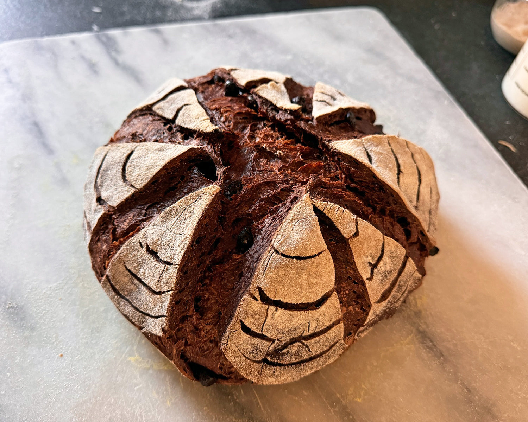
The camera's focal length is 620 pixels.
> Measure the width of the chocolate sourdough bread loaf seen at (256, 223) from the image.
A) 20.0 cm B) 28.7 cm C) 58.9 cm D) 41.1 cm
A) 20.0 cm
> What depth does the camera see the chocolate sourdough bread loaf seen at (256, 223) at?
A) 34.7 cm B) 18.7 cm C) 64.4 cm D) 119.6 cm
A) 34.7 cm
